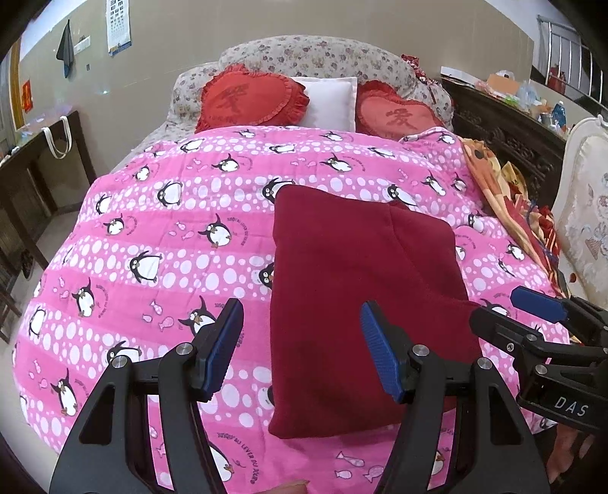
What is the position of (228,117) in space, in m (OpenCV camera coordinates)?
(-0.241, -0.439, 0.670)

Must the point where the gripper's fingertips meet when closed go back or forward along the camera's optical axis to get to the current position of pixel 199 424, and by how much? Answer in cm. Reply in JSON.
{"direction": "back", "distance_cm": 8.2}

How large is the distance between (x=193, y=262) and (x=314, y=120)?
66.1 cm

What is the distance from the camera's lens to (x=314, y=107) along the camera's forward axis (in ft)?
2.323

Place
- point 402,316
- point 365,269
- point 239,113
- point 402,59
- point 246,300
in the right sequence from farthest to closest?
1. point 402,59
2. point 239,113
3. point 246,300
4. point 365,269
5. point 402,316

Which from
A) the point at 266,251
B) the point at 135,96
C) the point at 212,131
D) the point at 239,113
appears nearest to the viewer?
the point at 266,251

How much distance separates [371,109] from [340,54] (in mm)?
290

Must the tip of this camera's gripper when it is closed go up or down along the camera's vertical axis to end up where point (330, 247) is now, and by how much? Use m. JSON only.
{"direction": "up", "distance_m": 0.036}

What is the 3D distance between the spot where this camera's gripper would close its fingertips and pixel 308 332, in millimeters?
51

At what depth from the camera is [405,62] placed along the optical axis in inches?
30.03

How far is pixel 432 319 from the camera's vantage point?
168 millimetres

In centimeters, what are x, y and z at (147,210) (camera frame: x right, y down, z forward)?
(-25.8, -6.5, 32.8)

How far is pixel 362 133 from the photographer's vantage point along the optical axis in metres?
0.826

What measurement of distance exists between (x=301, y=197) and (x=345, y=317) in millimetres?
145

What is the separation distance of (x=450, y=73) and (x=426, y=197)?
1.316 meters

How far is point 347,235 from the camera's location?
0.232 meters

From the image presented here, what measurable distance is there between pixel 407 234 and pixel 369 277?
2.81 inches

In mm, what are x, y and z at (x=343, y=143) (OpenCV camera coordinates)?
(82, -205, 421)

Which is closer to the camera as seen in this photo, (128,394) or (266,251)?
(128,394)

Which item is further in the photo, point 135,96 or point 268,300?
point 135,96

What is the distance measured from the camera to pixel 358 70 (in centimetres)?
75.8

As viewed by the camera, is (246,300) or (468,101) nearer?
(246,300)

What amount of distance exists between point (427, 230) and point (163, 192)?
0.396 m

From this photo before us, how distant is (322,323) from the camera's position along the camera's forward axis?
176 millimetres

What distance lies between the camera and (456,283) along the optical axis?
0.185 meters

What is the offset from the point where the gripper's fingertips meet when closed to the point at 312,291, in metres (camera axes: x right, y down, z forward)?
(0.010, 0.001, 0.062)

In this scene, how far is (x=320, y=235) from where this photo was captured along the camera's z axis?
22.8cm
